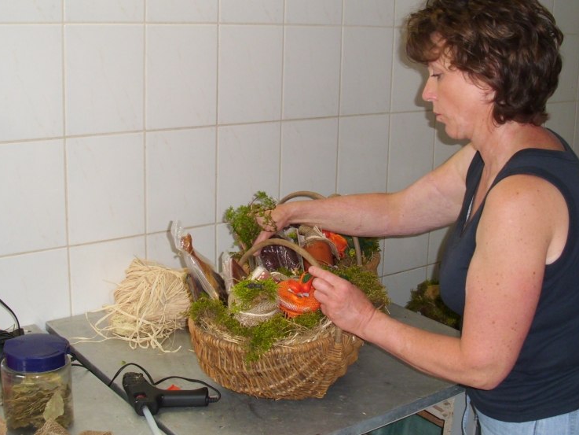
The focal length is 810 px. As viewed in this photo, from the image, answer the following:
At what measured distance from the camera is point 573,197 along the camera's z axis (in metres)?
1.26

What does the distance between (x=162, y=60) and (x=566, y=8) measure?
1.52m

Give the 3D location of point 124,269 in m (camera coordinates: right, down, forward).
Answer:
(-0.37, 0.12, 1.80)

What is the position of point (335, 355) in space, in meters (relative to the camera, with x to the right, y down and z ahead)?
(0.08, 0.24, 1.38)

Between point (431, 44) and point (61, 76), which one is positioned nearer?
point (431, 44)

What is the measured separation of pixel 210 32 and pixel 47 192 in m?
0.50

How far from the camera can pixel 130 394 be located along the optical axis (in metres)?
1.38

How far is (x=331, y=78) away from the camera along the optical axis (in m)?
2.06

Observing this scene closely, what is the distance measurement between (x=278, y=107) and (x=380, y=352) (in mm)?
658

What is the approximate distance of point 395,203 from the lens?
1781 millimetres

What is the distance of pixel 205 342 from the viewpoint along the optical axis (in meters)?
1.40

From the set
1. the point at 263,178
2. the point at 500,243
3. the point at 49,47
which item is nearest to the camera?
the point at 500,243

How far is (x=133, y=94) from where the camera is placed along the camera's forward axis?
1.72 metres

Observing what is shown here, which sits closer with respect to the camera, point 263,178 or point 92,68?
point 92,68

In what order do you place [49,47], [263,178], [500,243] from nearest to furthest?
[500,243] → [49,47] → [263,178]

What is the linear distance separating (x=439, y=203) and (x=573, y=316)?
0.47m

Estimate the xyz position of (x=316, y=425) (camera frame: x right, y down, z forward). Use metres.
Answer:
(0.04, 0.35, 1.35)

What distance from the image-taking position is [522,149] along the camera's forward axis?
1323 millimetres

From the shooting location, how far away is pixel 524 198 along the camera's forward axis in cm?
120

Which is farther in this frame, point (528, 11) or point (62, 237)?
point (62, 237)

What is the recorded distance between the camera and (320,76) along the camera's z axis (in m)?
2.03

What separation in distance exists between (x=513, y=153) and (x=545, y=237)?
0.20m

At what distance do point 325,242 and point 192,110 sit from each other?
43 centimetres
